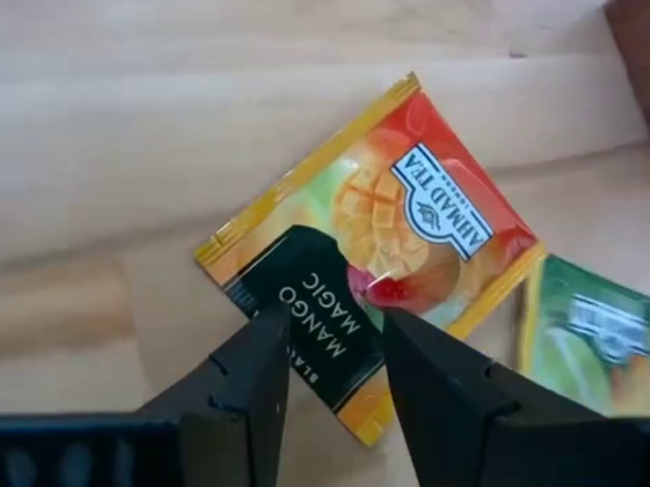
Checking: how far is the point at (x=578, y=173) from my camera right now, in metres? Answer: About 0.151 metres.
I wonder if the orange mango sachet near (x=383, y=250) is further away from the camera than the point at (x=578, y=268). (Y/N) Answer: N
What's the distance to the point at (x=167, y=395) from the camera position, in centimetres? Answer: About 6.2 centimetres.
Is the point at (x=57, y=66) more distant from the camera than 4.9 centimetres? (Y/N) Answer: Y
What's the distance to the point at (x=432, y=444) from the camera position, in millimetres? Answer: 78 millimetres, roughly.
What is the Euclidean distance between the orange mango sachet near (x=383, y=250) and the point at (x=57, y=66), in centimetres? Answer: My estimate is 9.0 centimetres.
